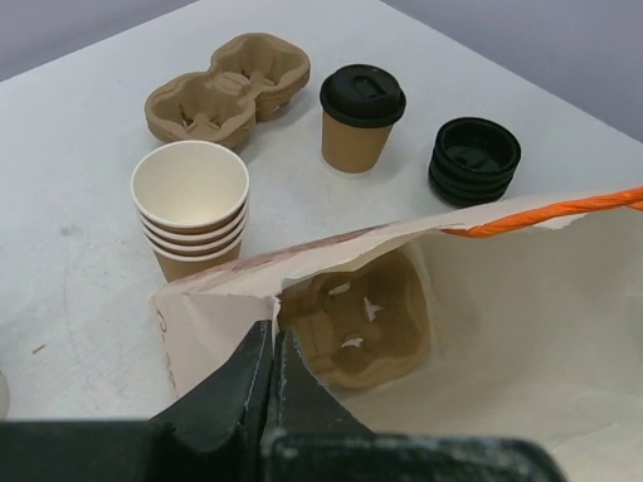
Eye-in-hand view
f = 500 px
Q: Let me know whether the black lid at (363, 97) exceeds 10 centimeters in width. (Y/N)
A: N
